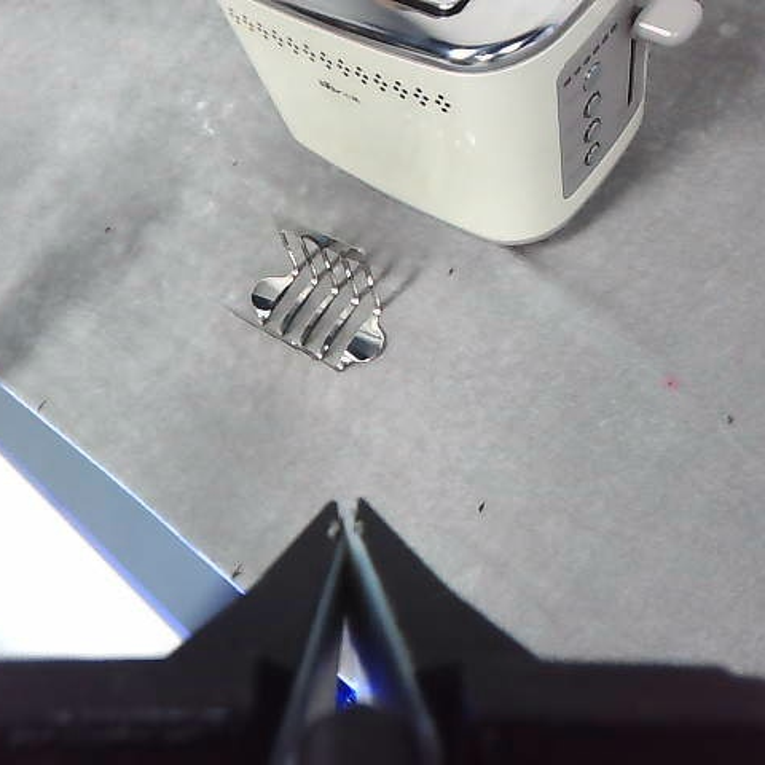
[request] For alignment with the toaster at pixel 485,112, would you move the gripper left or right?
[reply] Right
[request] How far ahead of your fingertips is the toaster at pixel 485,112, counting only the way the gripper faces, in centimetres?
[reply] Approximately 28cm
